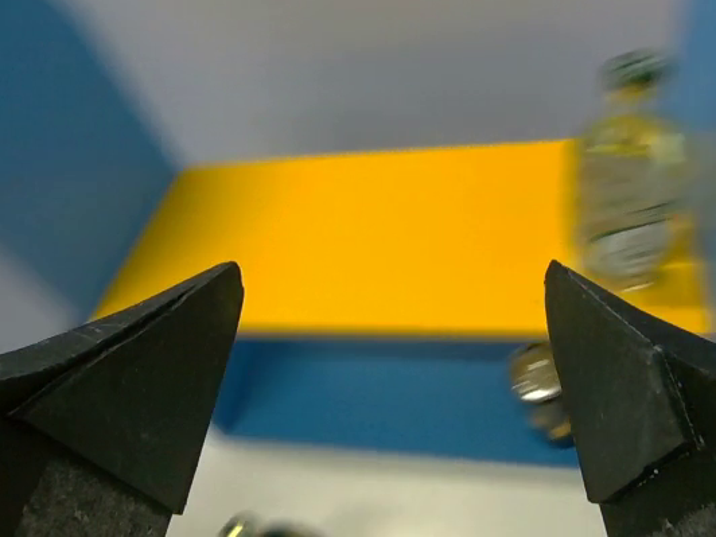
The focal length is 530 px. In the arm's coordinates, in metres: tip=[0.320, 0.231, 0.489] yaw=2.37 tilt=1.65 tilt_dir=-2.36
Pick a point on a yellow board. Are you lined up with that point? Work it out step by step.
Yellow board: pixel (432, 241)
Where the gripper would land if it went straight down: (481, 500)
Error right in the picture ≈ -0.022 m
Error up in the picture ≈ 0.195 m
Picture right, in the arm's axes = (cos(yaw), sin(yaw)) = (cos(2.37), sin(2.37)) = (-0.717, 0.697)
Picture up, in the arm's axes = (-sin(yaw), cos(yaw)) = (-0.697, -0.717)
Move = error right × picture right + error up × picture up = -0.022 × (-0.717, 0.697) + 0.195 × (-0.697, -0.717) = (-0.120, -0.155) m
Goal = tip + move = (0.320, 0.231) + (-0.120, -0.155) = (0.200, 0.076) m
Distance to move = √((-0.120)² + (-0.155)²) = 0.196 m
Lined up (within 0.02 m)? 0.196 ≥ 0.02, so no
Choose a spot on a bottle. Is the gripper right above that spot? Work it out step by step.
Bottle: pixel (630, 150)
Where the gripper would land if it went straight down: (481, 500)
Error right in the picture ≈ 0.110 m
Error up in the picture ≈ 0.138 m
Picture right, in the arm's axes = (cos(yaw), sin(yaw)) = (cos(2.37), sin(2.37)) = (-0.717, 0.697)
Picture up, in the arm's axes = (-sin(yaw), cos(yaw)) = (-0.697, -0.717)
Move = error right × picture right + error up × picture up = 0.110 × (-0.717, 0.697) + 0.138 × (-0.697, -0.717) = (-0.175, -0.022) m
Goal = tip + move = (0.320, 0.231) + (-0.175, -0.022) = (0.145, 0.209) m
Distance to move = √((-0.175)² + (-0.022)²) = 0.176 m
Lined up (within 0.02 m)? 0.176 ≥ 0.02, so no
